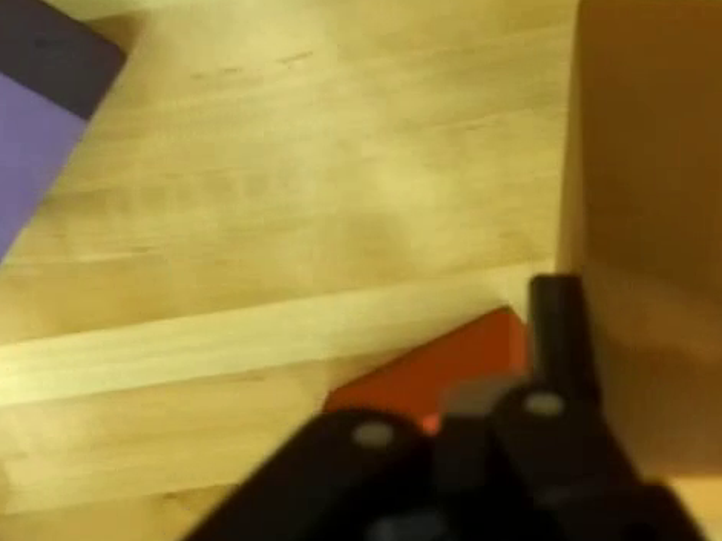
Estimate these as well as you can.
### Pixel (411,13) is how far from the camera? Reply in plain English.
Roughly 0.305 m.

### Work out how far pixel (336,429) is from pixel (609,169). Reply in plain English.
The distance is about 0.062 m.

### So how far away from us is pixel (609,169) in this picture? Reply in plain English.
Roughly 0.157 m from the viewpoint.

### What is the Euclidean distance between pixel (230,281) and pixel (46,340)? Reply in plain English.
approx 0.071 m

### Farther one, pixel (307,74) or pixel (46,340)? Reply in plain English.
Pixel (46,340) sits farther back.

